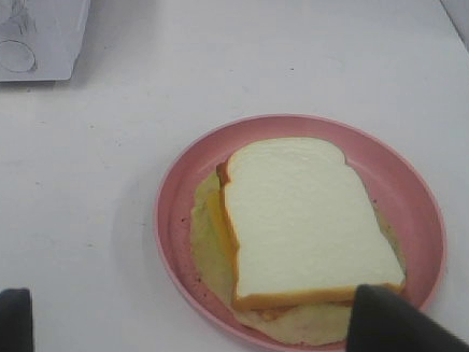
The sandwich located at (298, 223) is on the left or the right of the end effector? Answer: right
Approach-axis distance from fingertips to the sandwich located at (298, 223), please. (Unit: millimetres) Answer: 226
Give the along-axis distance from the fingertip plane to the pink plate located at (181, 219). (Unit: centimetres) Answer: 28.4
